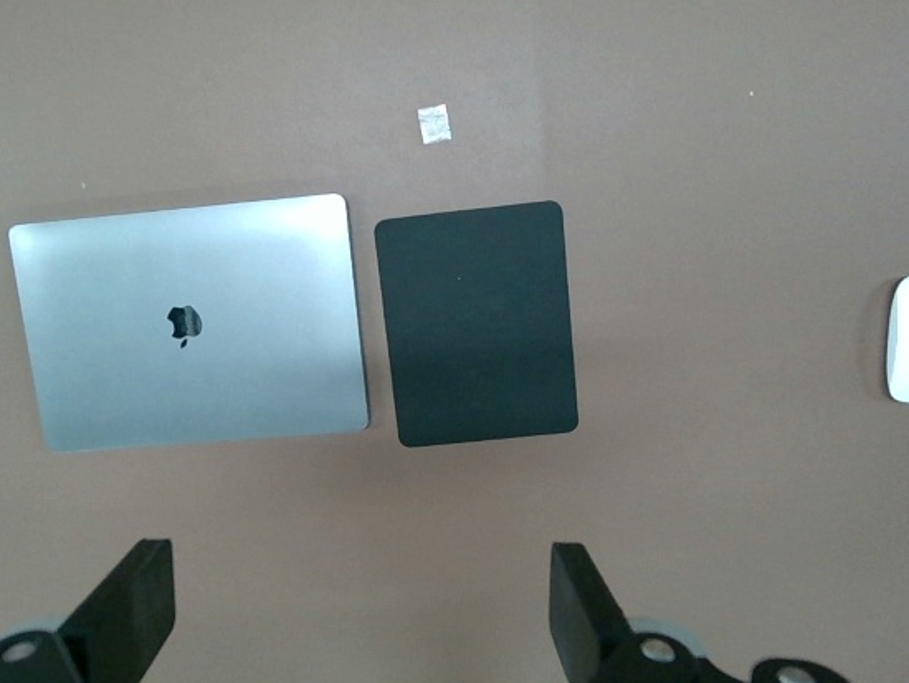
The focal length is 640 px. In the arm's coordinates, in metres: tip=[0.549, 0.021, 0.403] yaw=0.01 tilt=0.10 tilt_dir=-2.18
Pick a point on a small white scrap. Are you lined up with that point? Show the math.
Small white scrap: pixel (433, 118)
Going straight down, the gripper lands at: (418, 307)
Offset right in the picture ≈ 0.015 m
Offset up in the picture ≈ 0.161 m
Picture right, in the arm's axes = (cos(yaw), sin(yaw)) = (cos(0.01), sin(0.01)) = (1.000, 0.010)
Picture up, in the arm's axes = (-sin(yaw), cos(yaw)) = (-0.010, 1.000)
Move = offset right × picture right + offset up × picture up = 0.015 × (1.000, 0.010) + 0.161 × (-0.010, 1.000) = (0.013, 0.161) m
Target = tip + move = (0.549, 0.021) + (0.013, 0.161) = (0.562, 0.182) m
Distance to move = √(0.013² + 0.161²) = 0.162 m
Lined up (within 0.02 m)? 0.162 ≥ 0.02, so no
